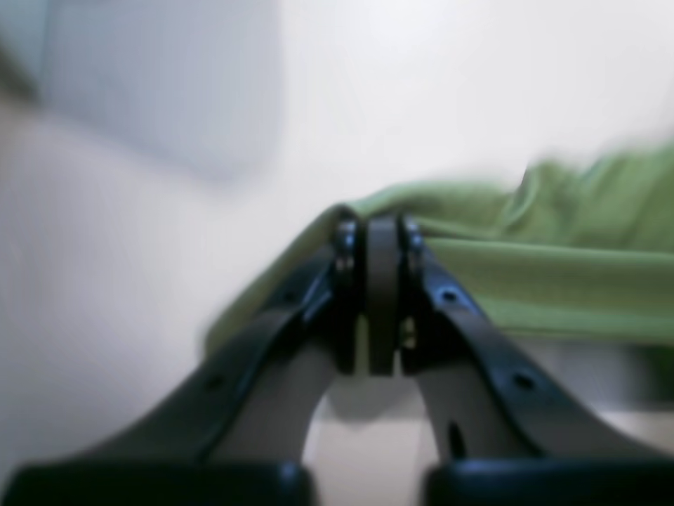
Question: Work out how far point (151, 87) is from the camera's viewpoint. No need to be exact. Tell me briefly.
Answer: 31 cm from the camera.

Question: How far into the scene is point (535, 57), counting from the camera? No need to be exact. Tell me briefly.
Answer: Around 31 cm.

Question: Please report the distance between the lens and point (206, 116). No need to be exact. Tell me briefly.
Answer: Around 31 cm.

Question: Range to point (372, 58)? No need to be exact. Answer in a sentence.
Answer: That's 32 cm.

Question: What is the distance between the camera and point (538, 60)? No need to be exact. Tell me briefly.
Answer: About 31 cm from the camera.

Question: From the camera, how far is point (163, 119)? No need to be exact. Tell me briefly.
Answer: Estimated at 31 cm.

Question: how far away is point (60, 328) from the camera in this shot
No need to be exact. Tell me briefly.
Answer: 27 cm or so.

